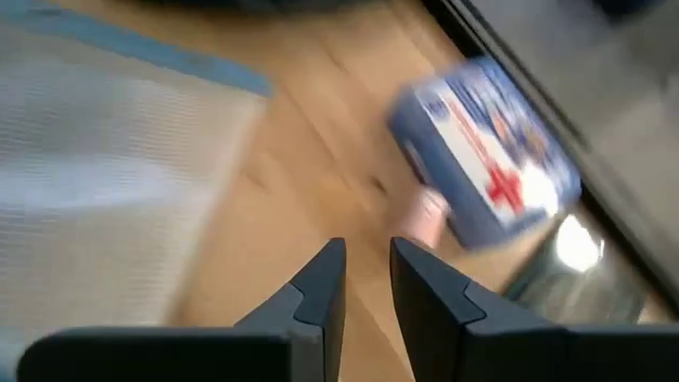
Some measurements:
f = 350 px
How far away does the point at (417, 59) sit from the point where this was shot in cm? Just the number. 38.0
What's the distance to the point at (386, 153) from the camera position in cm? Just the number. 31.8
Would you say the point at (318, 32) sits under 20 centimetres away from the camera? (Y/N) N
